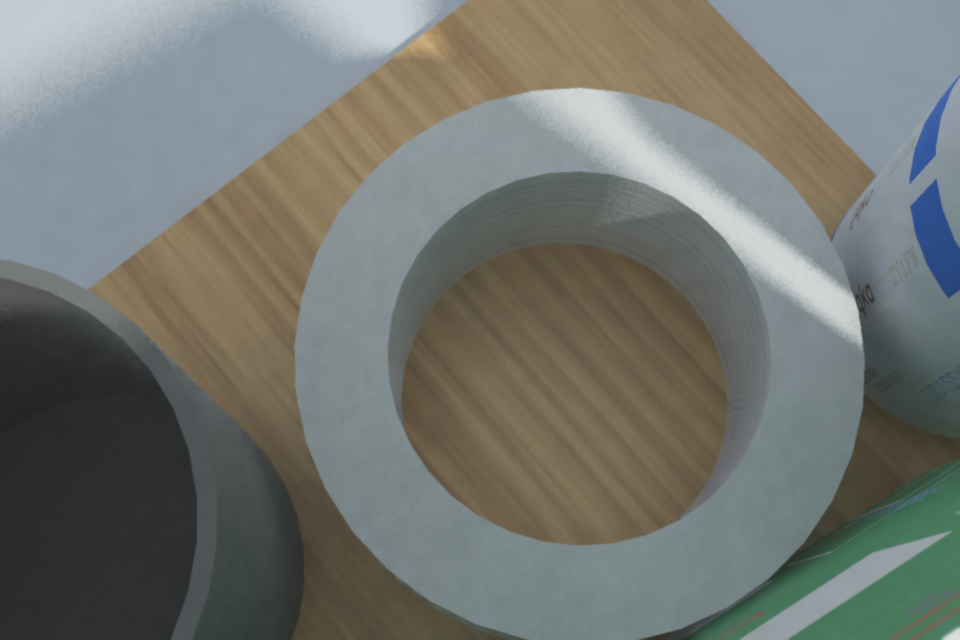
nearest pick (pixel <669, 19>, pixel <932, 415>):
pixel <932, 415>
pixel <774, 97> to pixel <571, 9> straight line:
6 centimetres
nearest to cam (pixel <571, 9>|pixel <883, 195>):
pixel <883, 195>
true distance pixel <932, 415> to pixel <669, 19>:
12 centimetres
